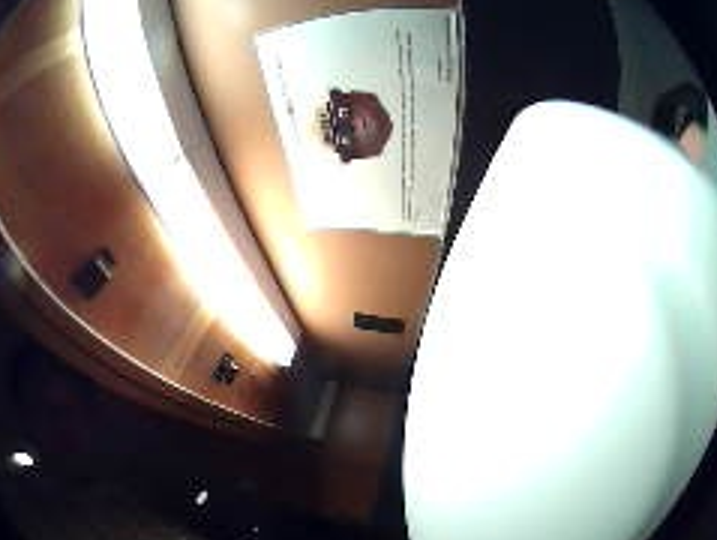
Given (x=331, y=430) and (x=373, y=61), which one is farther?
(x=331, y=430)

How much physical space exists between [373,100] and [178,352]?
460 mm

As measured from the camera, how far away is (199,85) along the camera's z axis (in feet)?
0.792

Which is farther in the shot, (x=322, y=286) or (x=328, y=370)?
(x=328, y=370)

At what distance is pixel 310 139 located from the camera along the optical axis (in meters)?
0.289

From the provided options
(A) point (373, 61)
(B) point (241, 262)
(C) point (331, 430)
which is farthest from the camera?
(C) point (331, 430)

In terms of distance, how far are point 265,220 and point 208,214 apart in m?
0.114

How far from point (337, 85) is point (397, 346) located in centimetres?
64.4

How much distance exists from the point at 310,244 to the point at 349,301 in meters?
0.180

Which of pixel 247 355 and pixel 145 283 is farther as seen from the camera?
pixel 247 355

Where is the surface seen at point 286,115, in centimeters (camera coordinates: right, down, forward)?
(-9.5, -21.0, 26.9)

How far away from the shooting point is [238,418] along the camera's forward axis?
36.3 centimetres

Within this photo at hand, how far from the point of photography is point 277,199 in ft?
1.237

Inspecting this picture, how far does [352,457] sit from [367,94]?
123.1 centimetres

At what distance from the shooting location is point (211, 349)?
1.228 feet

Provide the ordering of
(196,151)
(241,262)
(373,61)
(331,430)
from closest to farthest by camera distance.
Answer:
(373,61) < (196,151) < (241,262) < (331,430)

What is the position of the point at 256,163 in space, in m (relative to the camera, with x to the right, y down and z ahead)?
(-0.162, -0.172, 0.332)

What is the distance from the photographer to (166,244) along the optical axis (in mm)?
286

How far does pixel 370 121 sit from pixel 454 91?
107mm

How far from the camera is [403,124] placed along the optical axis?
0.833ft

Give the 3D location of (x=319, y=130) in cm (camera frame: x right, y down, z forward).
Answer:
(-5.0, -18.7, 27.8)

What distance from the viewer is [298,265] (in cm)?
49.6

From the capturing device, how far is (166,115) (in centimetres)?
21.6
